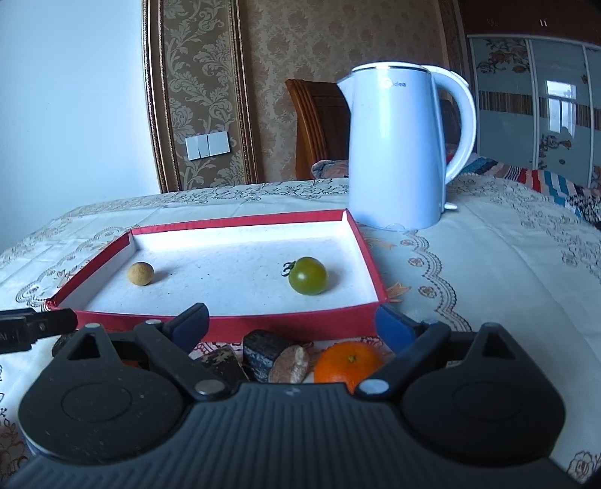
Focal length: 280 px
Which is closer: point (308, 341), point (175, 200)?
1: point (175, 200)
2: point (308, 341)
2
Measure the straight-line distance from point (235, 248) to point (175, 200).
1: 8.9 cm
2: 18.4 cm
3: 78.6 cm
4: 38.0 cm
4
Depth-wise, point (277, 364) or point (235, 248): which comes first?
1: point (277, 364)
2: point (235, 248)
1
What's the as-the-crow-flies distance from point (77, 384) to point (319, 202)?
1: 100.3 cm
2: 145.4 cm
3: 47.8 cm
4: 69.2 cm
3
